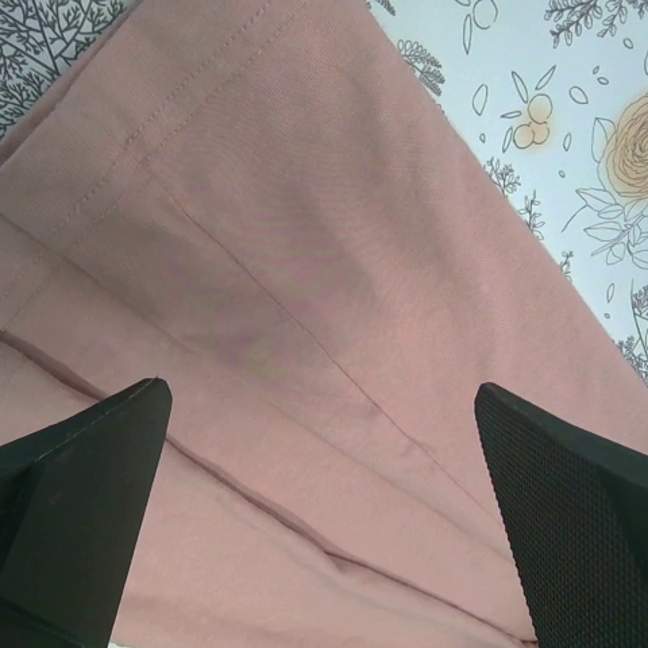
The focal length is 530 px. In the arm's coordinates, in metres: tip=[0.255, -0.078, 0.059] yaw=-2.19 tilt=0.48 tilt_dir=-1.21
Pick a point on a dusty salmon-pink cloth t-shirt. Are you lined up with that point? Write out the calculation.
Dusty salmon-pink cloth t-shirt: at (308, 299)
Spot straight below the gripper: (282, 319)
Offset right in the image ≈ 0.008 m
Offset up in the image ≈ 0.007 m
Image right, in the arm's axes = (cos(yaw), sin(yaw)) = (cos(-2.19), sin(-2.19)) = (-0.580, -0.814)
Image up, in the arm's axes = (-sin(yaw), cos(yaw)) = (0.814, -0.580)
Move = offset right · image right + offset up · image up = 0.008 · (-0.580, -0.814) + 0.007 · (0.814, -0.580) = (0.001, -0.011) m
New position = tip + move = (0.255, -0.078) + (0.001, -0.011) = (0.256, -0.089) m
Length of the move = √(0.001² + (-0.011)²) = 0.011 m
Lined up (within 0.02 m)? 0.011 < 0.02, so yes
